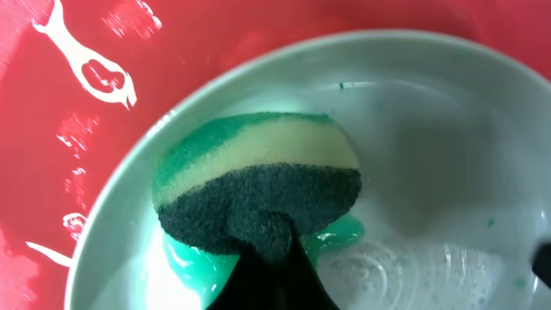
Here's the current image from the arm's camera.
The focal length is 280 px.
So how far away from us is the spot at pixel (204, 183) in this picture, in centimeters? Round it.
8 cm.
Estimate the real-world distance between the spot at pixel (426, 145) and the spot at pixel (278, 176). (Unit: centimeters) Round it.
5 cm.
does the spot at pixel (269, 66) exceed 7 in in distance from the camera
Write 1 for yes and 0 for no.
0
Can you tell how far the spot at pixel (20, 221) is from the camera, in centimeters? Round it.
9 cm.
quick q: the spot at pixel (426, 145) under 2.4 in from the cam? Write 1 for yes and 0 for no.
0
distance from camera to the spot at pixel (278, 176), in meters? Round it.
0.08 m.
